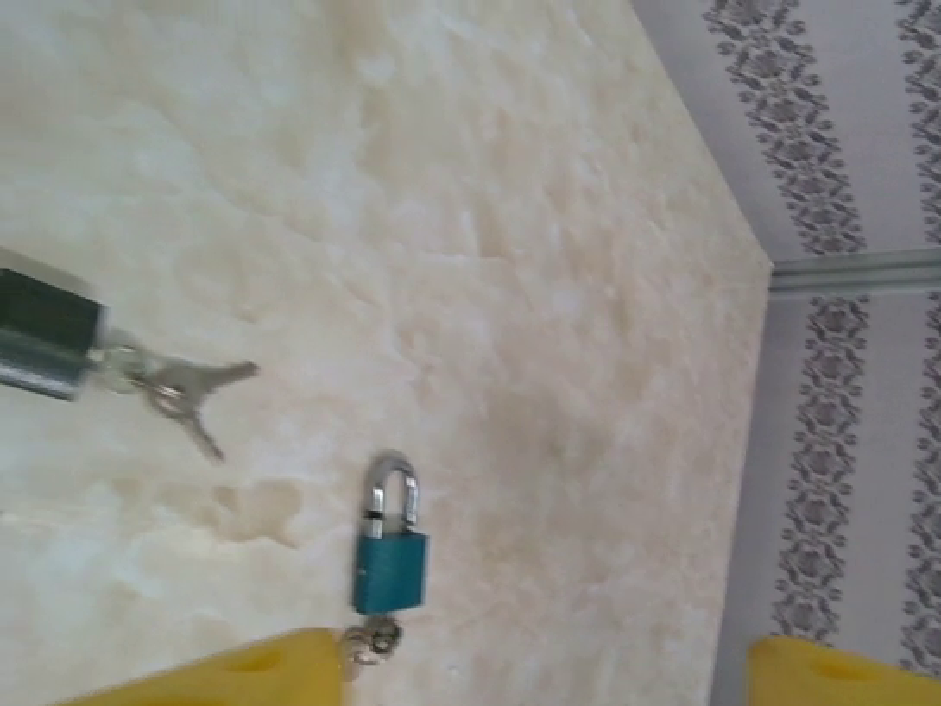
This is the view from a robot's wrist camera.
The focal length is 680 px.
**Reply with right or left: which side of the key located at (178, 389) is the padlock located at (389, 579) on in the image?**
Right

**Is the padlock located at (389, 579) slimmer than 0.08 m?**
Yes

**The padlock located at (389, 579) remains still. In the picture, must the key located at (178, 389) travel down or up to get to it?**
Down

